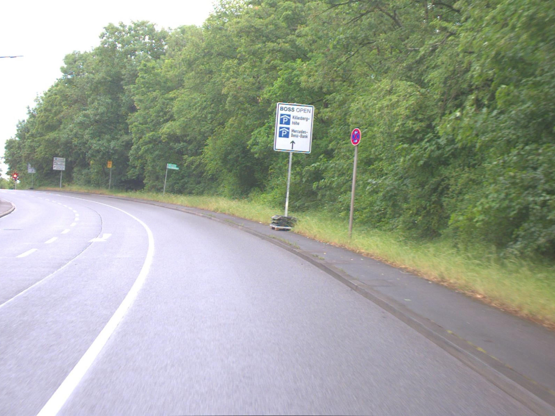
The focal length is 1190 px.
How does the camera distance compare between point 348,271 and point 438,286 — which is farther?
point 348,271

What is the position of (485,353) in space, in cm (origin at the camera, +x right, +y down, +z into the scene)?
(183, 127, 1047)

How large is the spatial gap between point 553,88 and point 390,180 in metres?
13.6

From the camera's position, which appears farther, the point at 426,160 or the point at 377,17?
the point at 377,17

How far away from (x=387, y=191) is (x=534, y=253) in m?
10.2

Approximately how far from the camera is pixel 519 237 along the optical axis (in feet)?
80.3

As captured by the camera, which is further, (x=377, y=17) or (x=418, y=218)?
(x=377, y=17)

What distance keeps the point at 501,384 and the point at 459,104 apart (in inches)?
758

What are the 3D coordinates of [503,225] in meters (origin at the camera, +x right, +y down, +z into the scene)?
(4.39, 0.34, 23.15)

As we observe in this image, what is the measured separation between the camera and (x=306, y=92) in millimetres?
49586

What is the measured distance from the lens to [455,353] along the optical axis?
11.0 metres

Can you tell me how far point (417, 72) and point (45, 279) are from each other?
1554 centimetres

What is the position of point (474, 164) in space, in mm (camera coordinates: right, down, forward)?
(4882, -1081, 29578)

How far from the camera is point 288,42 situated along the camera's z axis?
51.7 m

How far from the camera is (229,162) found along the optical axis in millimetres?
73732

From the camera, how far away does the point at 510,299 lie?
14819 millimetres

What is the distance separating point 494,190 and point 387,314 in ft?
34.3

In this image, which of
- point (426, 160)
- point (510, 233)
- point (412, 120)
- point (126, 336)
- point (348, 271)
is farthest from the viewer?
point (426, 160)

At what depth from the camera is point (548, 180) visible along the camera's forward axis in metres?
19.7

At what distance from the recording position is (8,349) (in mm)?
10978

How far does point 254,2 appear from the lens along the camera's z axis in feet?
213

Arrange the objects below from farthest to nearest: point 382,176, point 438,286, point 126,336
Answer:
point 382,176, point 438,286, point 126,336

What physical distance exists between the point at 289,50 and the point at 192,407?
44669 millimetres
